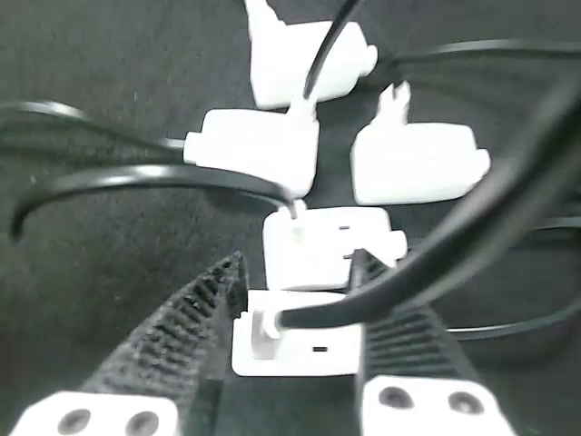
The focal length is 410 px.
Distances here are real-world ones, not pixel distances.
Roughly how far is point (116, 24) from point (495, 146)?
198 mm

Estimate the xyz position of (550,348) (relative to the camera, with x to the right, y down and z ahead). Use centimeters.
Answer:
(10.7, 5.5, 16.7)

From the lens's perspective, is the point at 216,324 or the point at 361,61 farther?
the point at 361,61

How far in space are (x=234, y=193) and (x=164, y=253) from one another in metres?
0.040

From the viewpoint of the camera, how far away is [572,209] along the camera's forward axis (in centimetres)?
18.8

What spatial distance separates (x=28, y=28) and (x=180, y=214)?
0.431 ft

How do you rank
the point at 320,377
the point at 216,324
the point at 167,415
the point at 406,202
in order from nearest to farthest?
the point at 167,415 → the point at 216,324 → the point at 320,377 → the point at 406,202

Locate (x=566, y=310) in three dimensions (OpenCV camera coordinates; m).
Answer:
(0.117, 0.041, 0.172)

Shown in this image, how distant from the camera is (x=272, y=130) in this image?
0.168 meters

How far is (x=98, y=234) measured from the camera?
175 millimetres

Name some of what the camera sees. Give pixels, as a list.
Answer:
- black cord (436, 245)

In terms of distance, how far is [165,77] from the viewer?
203mm

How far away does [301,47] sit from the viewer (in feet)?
0.583

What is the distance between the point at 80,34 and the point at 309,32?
0.391 ft

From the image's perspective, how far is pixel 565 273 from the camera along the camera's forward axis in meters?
0.177

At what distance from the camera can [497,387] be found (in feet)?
0.528

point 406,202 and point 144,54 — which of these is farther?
point 144,54

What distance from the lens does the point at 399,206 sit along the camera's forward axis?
18.4 centimetres
